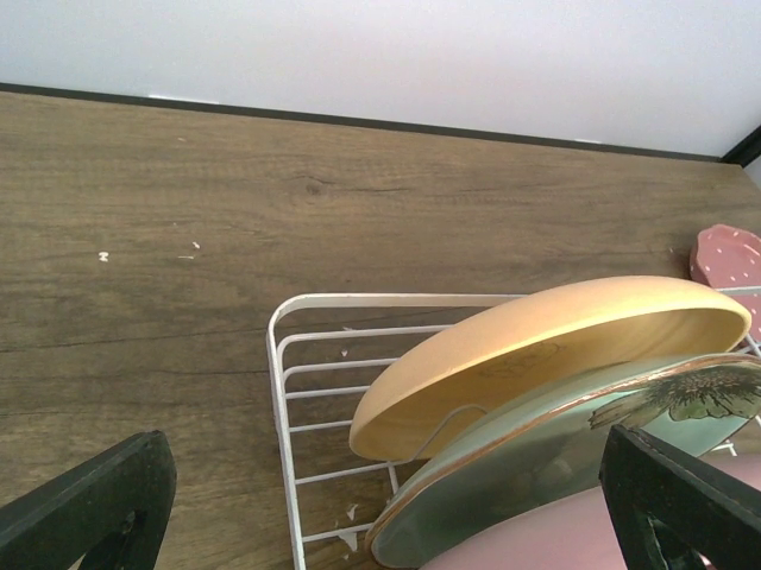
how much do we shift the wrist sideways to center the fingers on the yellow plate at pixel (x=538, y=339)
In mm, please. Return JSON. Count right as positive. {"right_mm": 50}
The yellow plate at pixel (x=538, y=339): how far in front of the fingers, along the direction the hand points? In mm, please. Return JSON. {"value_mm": 63}
